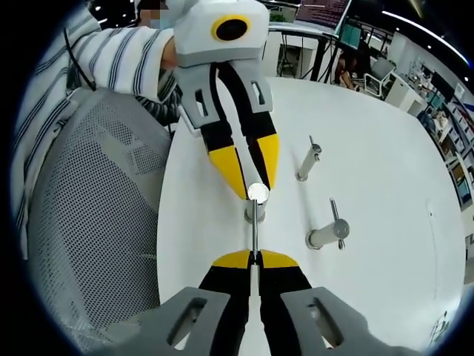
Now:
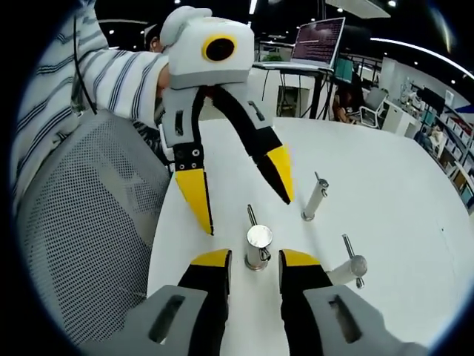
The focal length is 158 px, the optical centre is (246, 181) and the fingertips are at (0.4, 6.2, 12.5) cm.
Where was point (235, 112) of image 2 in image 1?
[237, 89]
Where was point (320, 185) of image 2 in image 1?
[313, 150]
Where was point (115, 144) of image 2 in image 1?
[115, 115]
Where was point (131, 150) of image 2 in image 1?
[130, 118]
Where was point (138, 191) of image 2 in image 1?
[139, 155]
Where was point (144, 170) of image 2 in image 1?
[144, 135]
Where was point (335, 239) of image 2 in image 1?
[324, 200]
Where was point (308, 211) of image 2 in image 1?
[302, 172]
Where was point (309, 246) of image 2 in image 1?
[301, 205]
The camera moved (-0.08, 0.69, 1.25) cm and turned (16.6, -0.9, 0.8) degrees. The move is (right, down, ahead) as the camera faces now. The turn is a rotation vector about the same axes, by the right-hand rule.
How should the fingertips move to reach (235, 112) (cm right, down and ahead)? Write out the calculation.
Match in image 1: (237, 89)
Lens distortion: too large to triangulate
Estimated depth ~ 14.1 cm
Right of the camera ~ -1.1 cm
Down from the camera ~ -6.6 cm
From the fingertips = (right, down, depth) - fingertips = (-1.1, -6.6, 14.1) - (0.4, 6.2, 12.5) = (-1.5, -12.8, 1.6) cm
Would the fingertips close on that exact spot? no
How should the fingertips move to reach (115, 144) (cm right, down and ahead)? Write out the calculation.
Match in image 1: (115, 115)
Lens distortion: too large to triangulate
Estimated depth ~ 16.6 cm
Right of the camera ~ -19.2 cm
Down from the camera ~ -5.3 cm
From the fingertips = (right, down, depth) - fingertips = (-19.2, -5.3, 16.6) - (0.4, 6.2, 12.5) = (-19.6, -11.5, 4.1) cm
Would the fingertips close on that exact spot? no
